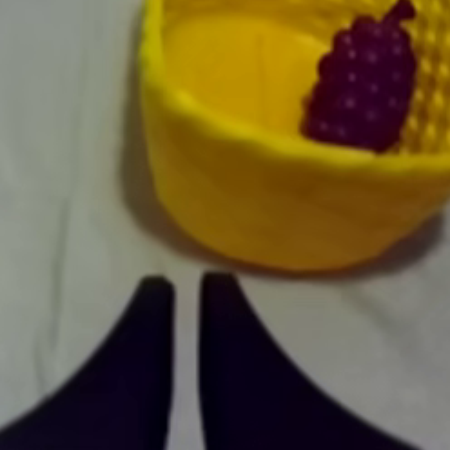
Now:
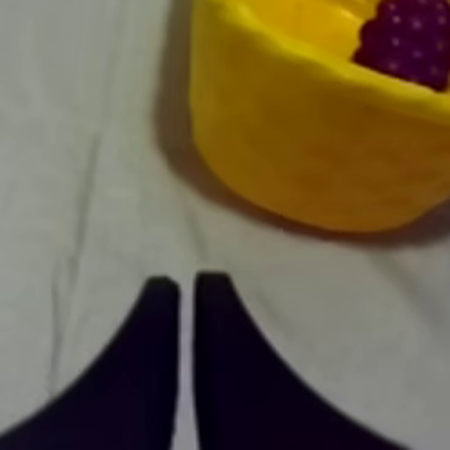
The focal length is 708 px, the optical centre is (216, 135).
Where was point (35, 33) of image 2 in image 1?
[0, 101]
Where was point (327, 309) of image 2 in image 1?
[297, 351]
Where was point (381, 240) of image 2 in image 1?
[349, 273]
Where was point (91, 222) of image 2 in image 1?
[66, 290]
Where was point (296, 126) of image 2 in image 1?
[247, 192]
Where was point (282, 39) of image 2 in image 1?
[220, 119]
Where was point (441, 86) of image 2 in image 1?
[401, 117]
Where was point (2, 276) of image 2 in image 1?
out of view
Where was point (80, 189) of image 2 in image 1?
[54, 258]
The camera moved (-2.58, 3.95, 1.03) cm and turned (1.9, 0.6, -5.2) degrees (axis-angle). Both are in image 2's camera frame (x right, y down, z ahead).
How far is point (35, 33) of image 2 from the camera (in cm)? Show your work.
In image 1: (0, 101)
Lens distortion: too large to triangulate
Depth by eye ≈ 38.9 cm
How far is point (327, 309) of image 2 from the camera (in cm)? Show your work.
In image 1: (297, 351)
Lens distortion: too large to triangulate
Depth by eye ≈ 32.5 cm
